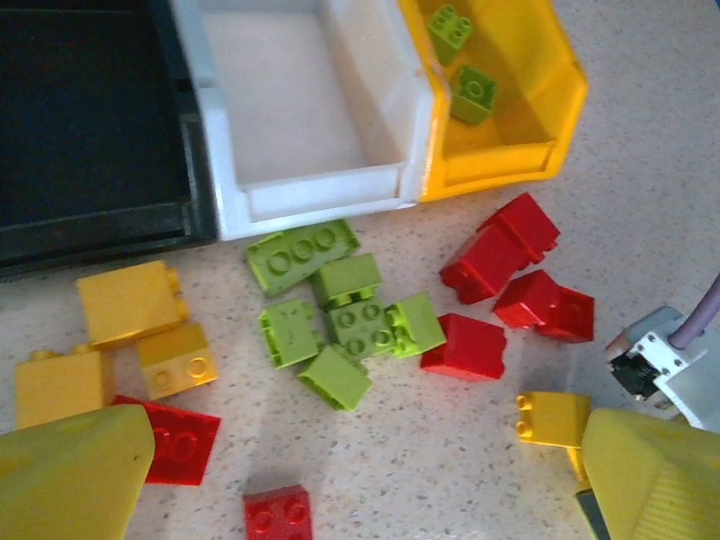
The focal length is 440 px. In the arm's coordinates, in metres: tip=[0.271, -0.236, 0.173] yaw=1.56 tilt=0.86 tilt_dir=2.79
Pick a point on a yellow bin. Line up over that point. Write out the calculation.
Yellow bin: at (519, 45)
Going straight down, the gripper lands at: (260, 420)
Error right in the image: about 0.156 m
Error up in the image: about 0.256 m
Image right, in the arm's axes = (cos(yaw), sin(yaw)) = (cos(1.56), sin(1.56)) = (0.011, 1.000)
Image up, in the arm's axes = (-sin(yaw), cos(yaw)) = (-1.000, 0.011)
Move = error right * image right + error up * image up = 0.156 * (0.011, 1.000) + 0.256 * (-1.000, 0.011) = (-0.254, 0.159) m
New position = tip + move = (0.271, -0.236) + (-0.254, 0.159) = (0.017, -0.077) m
Length of the move = sqrt((-0.254)^2 + 0.159^2) = 0.300 m
Lined up to begin with (within 0.02 m)? 0.300 >= 0.02, so no
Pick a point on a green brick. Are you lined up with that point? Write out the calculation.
Green brick: at (286, 258)
Going straight down, the gripper lands at: (260, 420)
Error right in the image: about 0.006 m
Error up in the image: about 0.090 m
Image right, in the arm's axes = (cos(yaw), sin(yaw)) = (cos(1.56), sin(1.56)) = (0.011, 1.000)
Image up, in the arm's axes = (-sin(yaw), cos(yaw)) = (-1.000, 0.011)
Move = error right * image right + error up * image up = 0.006 * (0.011, 1.000) + 0.090 * (-1.000, 0.011) = (-0.090, 0.007) m
New position = tip + move = (0.271, -0.236) + (-0.090, 0.007) = (0.181, -0.229) m
Length of the move = sqrt((-0.090)^2 + 0.007^2) = 0.090 m
Lined up (within 0.02 m)? 0.090 >= 0.02, so no
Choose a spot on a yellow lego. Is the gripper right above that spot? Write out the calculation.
Yellow lego: at (131, 303)
Going straight down, the gripper lands at: (260, 420)
Error right in the image: about -0.069 m
Error up in the image: about 0.051 m
Image right, in the arm's axes = (cos(yaw), sin(yaw)) = (cos(1.56), sin(1.56)) = (0.011, 1.000)
Image up, in the arm's axes = (-sin(yaw), cos(yaw)) = (-1.000, 0.011)
Move = error right * image right + error up * image up = -0.069 * (0.011, 1.000) + 0.051 * (-1.000, 0.011) = (-0.052, -0.068) m
New position = tip + move = (0.271, -0.236) + (-0.052, -0.068) = (0.219, -0.304) m
Length of the move = sqrt((-0.052)^2 + (-0.068)^2) = 0.086 m
Lined up (within 0.02 m)? 0.086 >= 0.02, so no
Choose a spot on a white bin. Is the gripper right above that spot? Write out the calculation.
White bin: at (313, 90)
Going straight down, the gripper lands at: (260, 420)
Error right in the image: about 0.019 m
Error up in the image: about 0.216 m
Image right, in the arm's axes = (cos(yaw), sin(yaw)) = (cos(1.56), sin(1.56)) = (0.011, 1.000)
Image up, in the arm's axes = (-sin(yaw), cos(yaw)) = (-1.000, 0.011)
Move = error right * image right + error up * image up = 0.019 * (0.011, 1.000) + 0.216 * (-1.000, 0.011) = (-0.216, 0.021) m
New position = tip + move = (0.271, -0.236) + (-0.216, 0.021) = (0.055, -0.215) m
Length of the move = sqrt((-0.216)^2 + 0.021^2) = 0.217 m
Lined up (within 0.02 m)? 0.217 >= 0.02, so no
